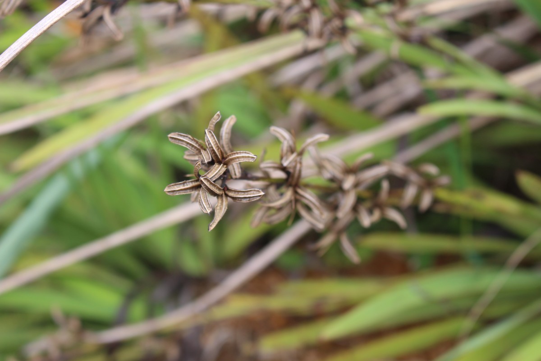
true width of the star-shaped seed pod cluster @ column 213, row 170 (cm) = 3.5
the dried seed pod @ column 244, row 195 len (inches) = 0.5
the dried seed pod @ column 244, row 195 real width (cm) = 0.5
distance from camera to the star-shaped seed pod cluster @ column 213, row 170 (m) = 0.274
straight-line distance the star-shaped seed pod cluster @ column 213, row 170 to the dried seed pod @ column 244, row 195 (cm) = 1.5
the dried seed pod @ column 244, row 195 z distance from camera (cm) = 27.0
